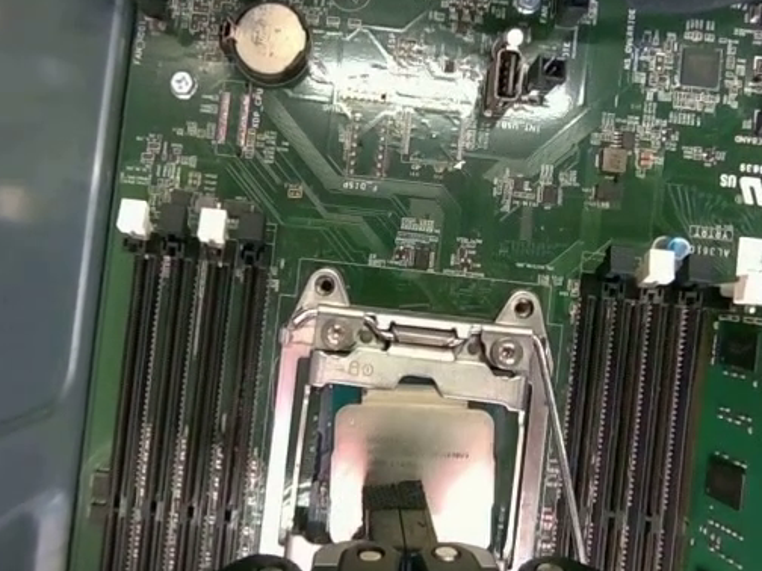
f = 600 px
How wide is the coin battery from the gripper's point of view in cm? -> 2.3 cm
How far does the camera sit from the green memory stick in cm? -> 14.6 cm
What's the distance to the coin battery from the camera position in cm? -> 16.4 cm
What distance is the cpu cover from the camera at in cm? -> 16.1 cm
In three-dimensional space, how far apart are the cpu cover near (401, 364) and the coin battery near (266, 41) in cm? -> 9.6 cm
